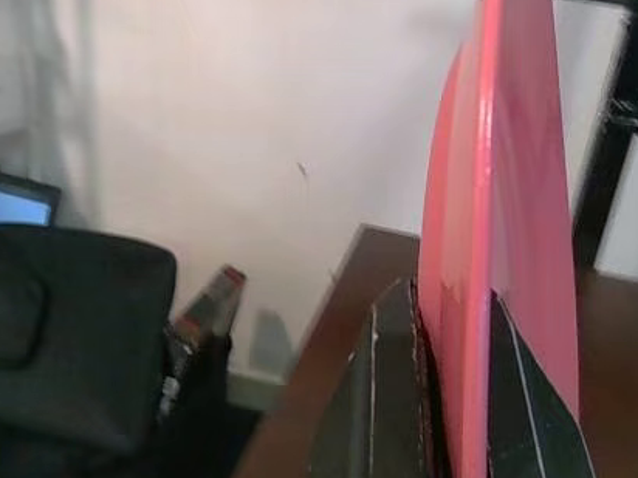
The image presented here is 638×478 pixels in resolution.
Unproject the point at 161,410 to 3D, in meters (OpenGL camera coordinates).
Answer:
(-0.245, -0.270, -1.029)

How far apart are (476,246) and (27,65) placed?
1.339 meters

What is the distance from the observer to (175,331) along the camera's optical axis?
1.009 meters

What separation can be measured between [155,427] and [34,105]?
2.212 feet

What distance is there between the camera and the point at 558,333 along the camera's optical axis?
20.9 cm

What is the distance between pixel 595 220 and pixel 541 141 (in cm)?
74.6

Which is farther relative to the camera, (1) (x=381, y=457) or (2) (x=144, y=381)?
(2) (x=144, y=381)

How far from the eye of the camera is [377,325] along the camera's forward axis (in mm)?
87

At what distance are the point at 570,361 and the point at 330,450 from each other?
17.0 cm

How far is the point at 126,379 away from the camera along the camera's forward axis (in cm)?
101.8

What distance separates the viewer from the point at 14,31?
1215 mm

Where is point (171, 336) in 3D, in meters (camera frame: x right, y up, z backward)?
(-0.229, -0.151, -1.013)

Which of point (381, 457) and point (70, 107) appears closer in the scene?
point (381, 457)

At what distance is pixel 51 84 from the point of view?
1.238 m

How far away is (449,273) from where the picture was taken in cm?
8.2

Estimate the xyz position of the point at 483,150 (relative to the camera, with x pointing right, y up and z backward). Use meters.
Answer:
(0.019, 0.010, -0.070)

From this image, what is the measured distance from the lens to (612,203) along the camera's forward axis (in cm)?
84.4

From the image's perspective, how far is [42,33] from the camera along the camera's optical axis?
120.5cm

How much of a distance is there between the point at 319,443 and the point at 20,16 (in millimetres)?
1330

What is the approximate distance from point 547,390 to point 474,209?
0.025m
